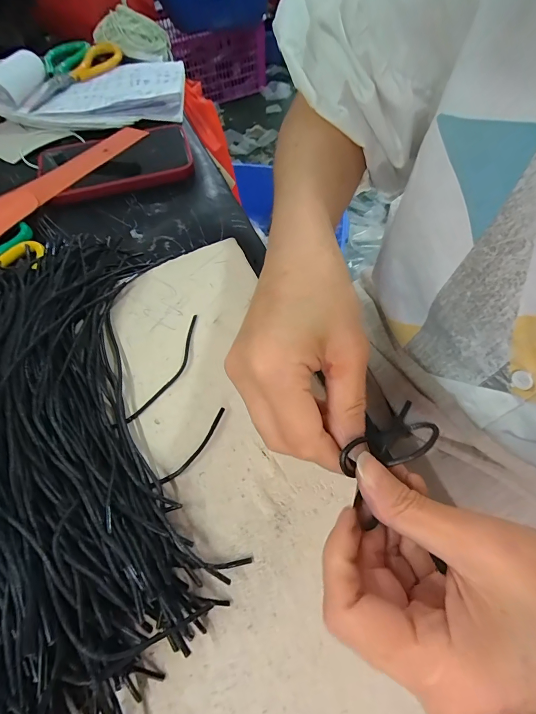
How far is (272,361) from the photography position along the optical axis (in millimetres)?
151

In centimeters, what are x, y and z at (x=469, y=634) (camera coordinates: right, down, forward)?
(6.6, 9.1, 11.6)

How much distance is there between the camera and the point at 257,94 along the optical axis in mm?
1987

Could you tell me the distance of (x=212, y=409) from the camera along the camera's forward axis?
0.807ft

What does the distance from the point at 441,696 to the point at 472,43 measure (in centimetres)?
27.3

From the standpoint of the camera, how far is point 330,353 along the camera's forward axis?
169 millimetres

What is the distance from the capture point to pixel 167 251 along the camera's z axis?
33.9 centimetres

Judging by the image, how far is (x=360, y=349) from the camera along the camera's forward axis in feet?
0.554

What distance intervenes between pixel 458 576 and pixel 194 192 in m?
0.388

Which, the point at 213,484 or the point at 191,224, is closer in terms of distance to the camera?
the point at 213,484

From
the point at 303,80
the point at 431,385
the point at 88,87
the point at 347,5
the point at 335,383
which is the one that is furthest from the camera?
the point at 88,87

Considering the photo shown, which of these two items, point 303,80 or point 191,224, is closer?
point 303,80

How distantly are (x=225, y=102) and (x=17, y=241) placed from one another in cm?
201.6

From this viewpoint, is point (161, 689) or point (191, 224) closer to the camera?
point (161, 689)

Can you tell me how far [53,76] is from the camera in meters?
0.468

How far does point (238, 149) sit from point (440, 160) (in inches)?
66.91

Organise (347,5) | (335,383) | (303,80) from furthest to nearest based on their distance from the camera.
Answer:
(303,80) → (347,5) → (335,383)

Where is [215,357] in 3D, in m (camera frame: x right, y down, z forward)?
(-0.040, 0.000, 0.264)

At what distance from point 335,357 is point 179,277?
182 millimetres

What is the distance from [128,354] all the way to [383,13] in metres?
0.275

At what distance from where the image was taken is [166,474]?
0.228m

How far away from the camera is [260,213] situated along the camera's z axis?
1.434m

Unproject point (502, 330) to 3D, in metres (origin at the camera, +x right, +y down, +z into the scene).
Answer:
(0.150, -0.017, 0.225)
